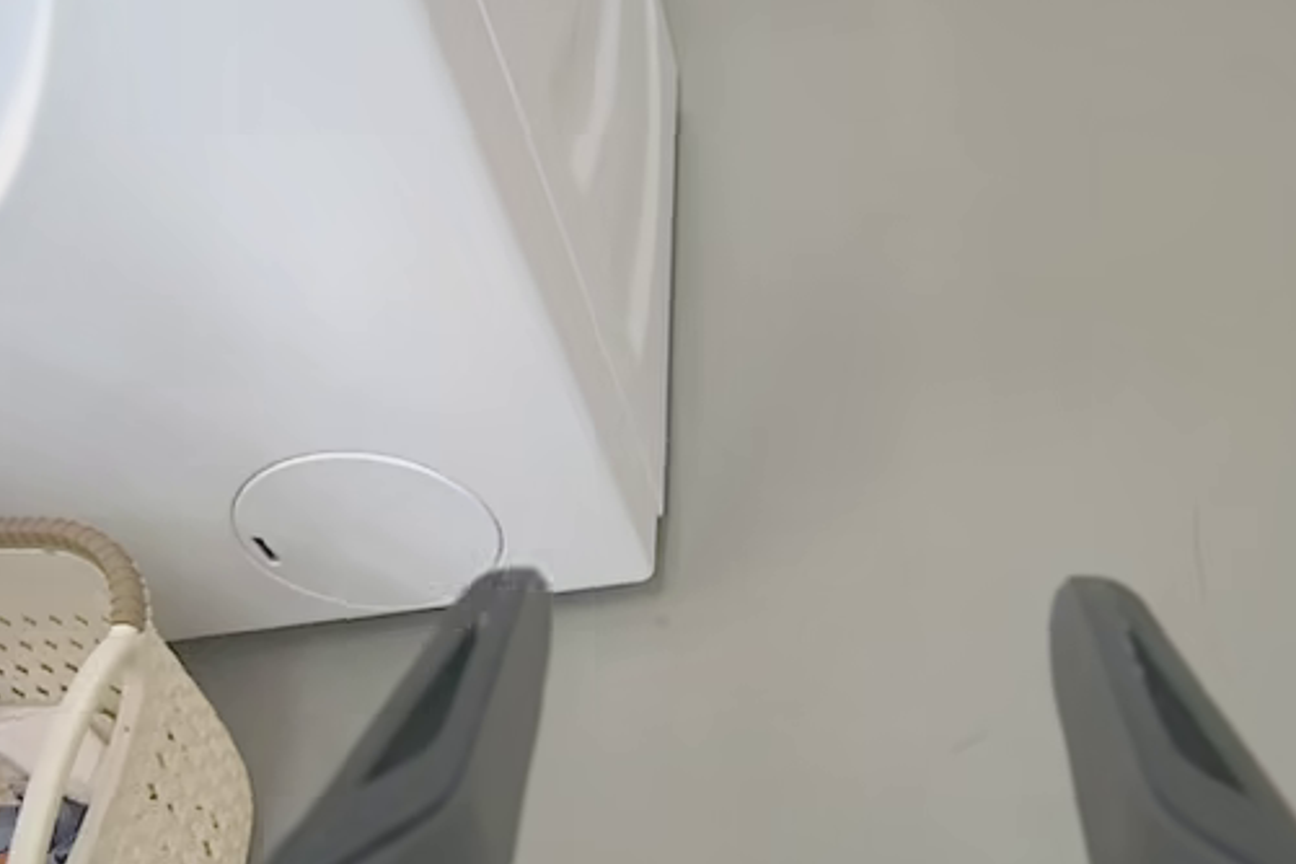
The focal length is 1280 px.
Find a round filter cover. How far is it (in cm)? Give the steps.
Position in the image: (366, 531)
Edge pixels: (234, 535), (500, 535)
Apparent size = 500 - 234 = 266 px
True size ≈ 10.6 cm
Depth = focal length * true size / apparent size = 1280 * 10.6 / 266 = 51.0 cm
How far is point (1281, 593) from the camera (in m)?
0.503
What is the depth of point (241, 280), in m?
0.410
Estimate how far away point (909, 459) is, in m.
0.587
